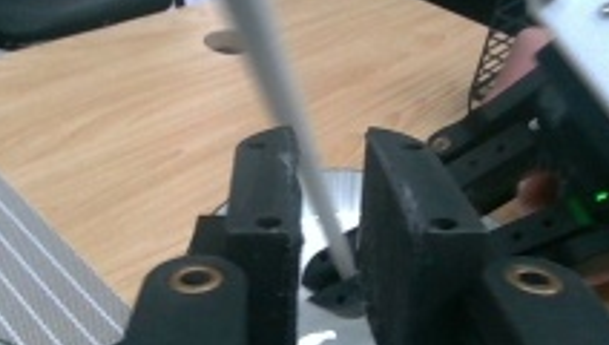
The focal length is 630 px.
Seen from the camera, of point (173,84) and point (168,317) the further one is point (173,84).
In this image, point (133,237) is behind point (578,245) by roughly 6.1in.
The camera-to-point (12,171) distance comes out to 14.8in.
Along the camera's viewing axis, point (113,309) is 12.0in out.
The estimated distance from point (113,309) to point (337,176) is 5.4in.
